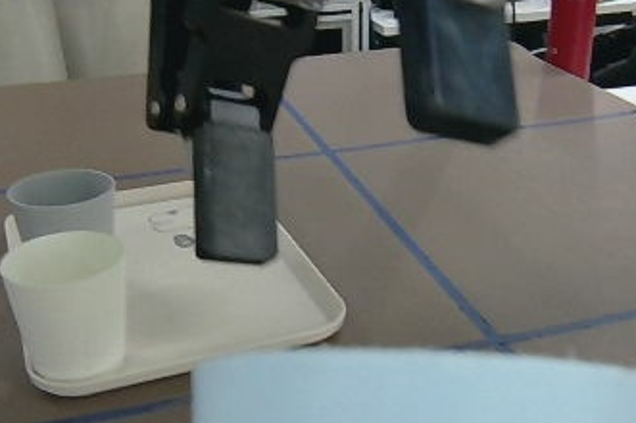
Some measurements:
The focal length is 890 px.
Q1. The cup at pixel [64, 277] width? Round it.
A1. 3 in.

